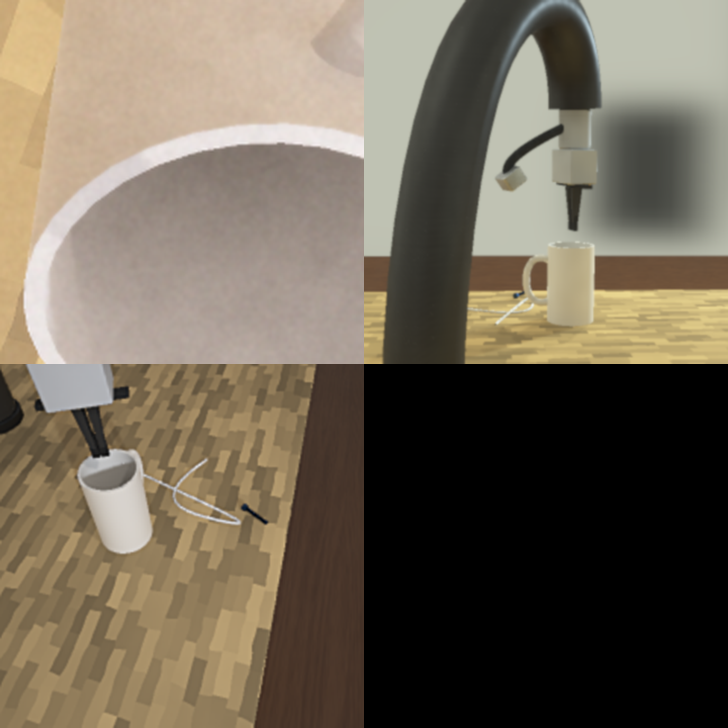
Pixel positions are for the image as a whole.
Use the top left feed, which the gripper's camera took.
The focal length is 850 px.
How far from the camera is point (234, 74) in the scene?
118 millimetres

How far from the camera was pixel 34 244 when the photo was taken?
0.121 metres

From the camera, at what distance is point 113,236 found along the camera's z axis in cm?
17.4

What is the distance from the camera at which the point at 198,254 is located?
0.184m
